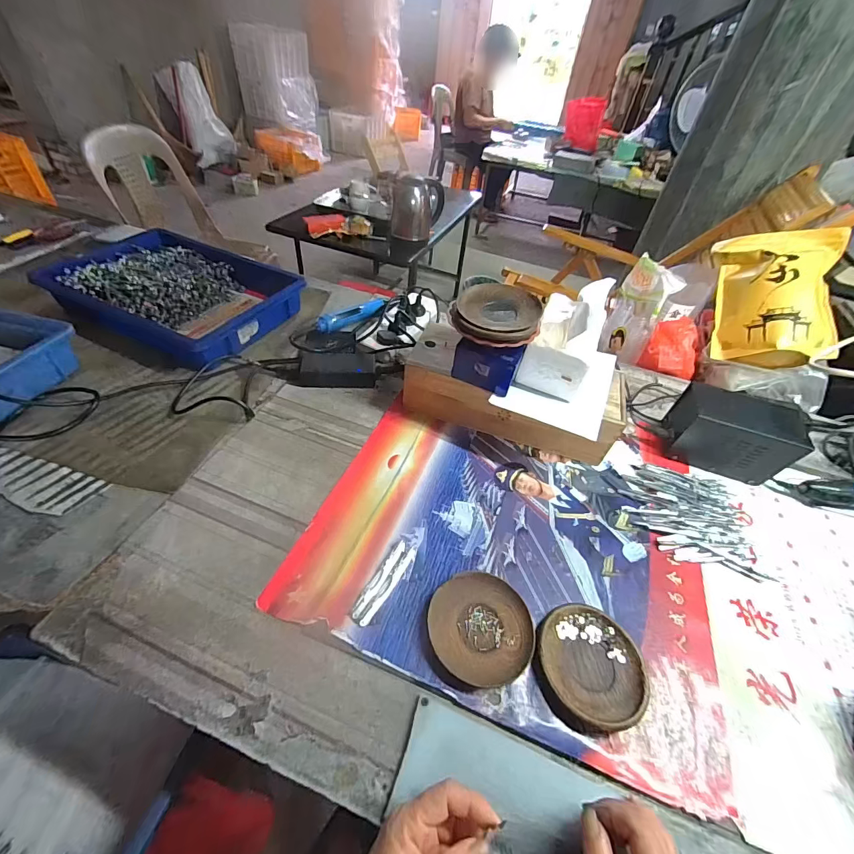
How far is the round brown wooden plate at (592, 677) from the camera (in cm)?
42.1
